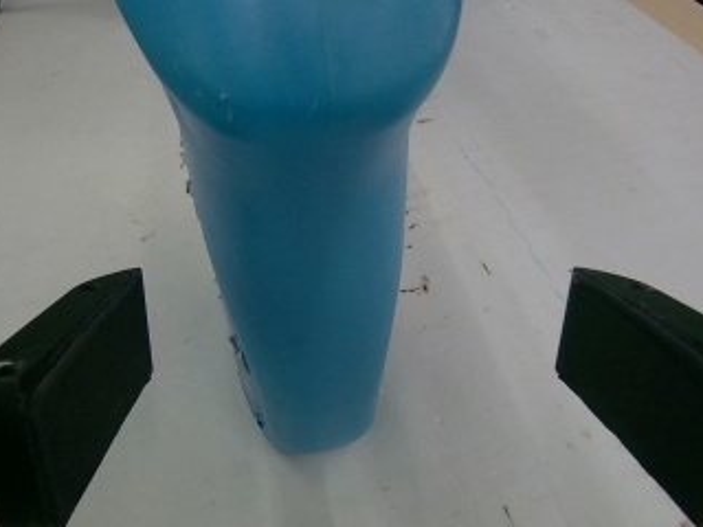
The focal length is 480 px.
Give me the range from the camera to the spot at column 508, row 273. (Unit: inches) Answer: 8.7
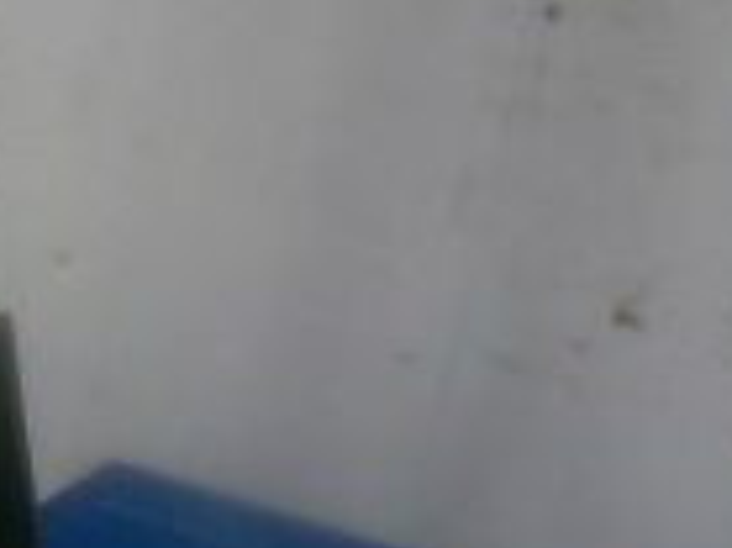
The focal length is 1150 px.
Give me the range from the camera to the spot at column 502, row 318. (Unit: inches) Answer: 11.4
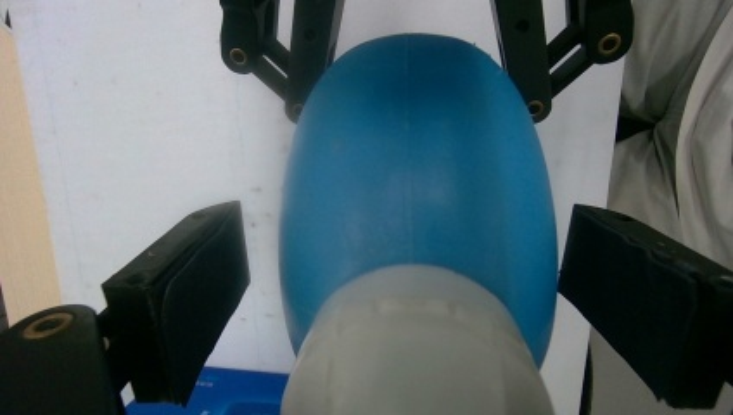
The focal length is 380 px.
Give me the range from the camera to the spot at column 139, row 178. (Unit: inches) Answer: 13.3
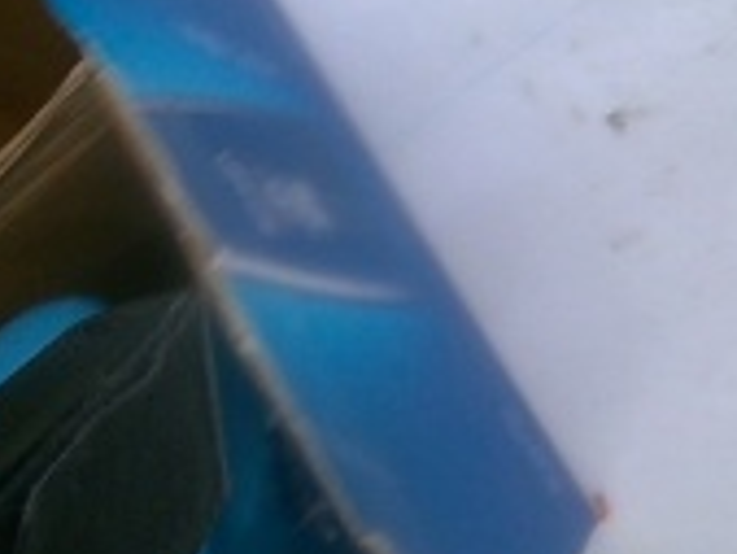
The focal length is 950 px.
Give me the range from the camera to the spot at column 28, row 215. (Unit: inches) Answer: 8.9
